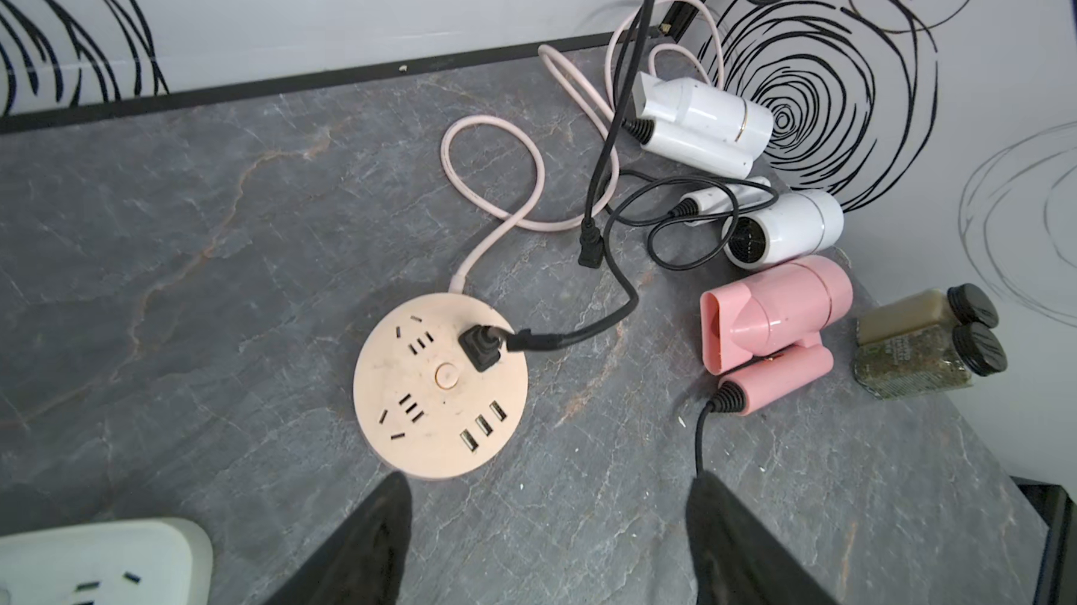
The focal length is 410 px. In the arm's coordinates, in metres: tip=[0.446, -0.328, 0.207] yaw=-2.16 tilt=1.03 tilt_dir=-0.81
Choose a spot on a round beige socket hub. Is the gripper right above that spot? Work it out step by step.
Round beige socket hub: pixel (442, 390)
Spot straight below the gripper: (445, 499)
Error right in the image ≈ -0.013 m
Error up in the image ≈ 0.055 m
Image right, in the arm's axes = (cos(yaw), sin(yaw)) = (cos(-2.16), sin(-2.16)) = (-0.556, -0.831)
Image up, in the arm's axes = (-sin(yaw), cos(yaw)) = (0.831, -0.556)
Move = error right × image right + error up × image up = -0.013 × (-0.556, -0.831) + 0.055 × (0.831, -0.556) = (0.053, -0.020) m
New position = tip + move = (0.446, -0.328) + (0.053, -0.020) = (0.499, -0.348) m
Distance to move = √(0.053² + (-0.020)²) = 0.057 m
Lined up (within 0.02 m)? 0.057 ≥ 0.02, so no
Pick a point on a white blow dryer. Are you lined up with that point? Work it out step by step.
White blow dryer: pixel (699, 126)
Spot straight below the gripper: (445, 499)
Error right in the image ≈ 0.225 m
Error up in the image ≈ 0.332 m
Image right, in the arm's axes = (cos(yaw), sin(yaw)) = (cos(-2.16), sin(-2.16)) = (-0.556, -0.831)
Image up, in the arm's axes = (-sin(yaw), cos(yaw)) = (0.831, -0.556)
Move = error right × image right + error up × image up = 0.225 × (-0.556, -0.831) + 0.332 × (0.831, -0.556) = (0.151, -0.372) m
New position = tip + move = (0.446, -0.328) + (0.151, -0.372) = (0.597, -0.700) m
Distance to move = √(0.151² + (-0.372)²) = 0.401 m
Lined up (within 0.02 m)? 0.401 ≥ 0.02, so no
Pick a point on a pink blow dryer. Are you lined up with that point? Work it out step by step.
Pink blow dryer: pixel (774, 322)
Spot straight below the gripper: (445, 499)
Error right in the image ≈ 0.249 m
Error up in the image ≈ 0.119 m
Image right, in the arm's axes = (cos(yaw), sin(yaw)) = (cos(-2.16), sin(-2.16)) = (-0.556, -0.831)
Image up, in the arm's axes = (-sin(yaw), cos(yaw)) = (0.831, -0.556)
Move = error right × image right + error up × image up = 0.249 × (-0.556, -0.831) + 0.119 × (0.831, -0.556) = (-0.040, -0.273) m
New position = tip + move = (0.446, -0.328) + (-0.040, -0.273) = (0.406, -0.601) m
Distance to move = √((-0.040)² + (-0.273)²) = 0.276 m
Lined up (within 0.02 m)? 0.276 ≥ 0.02, so no
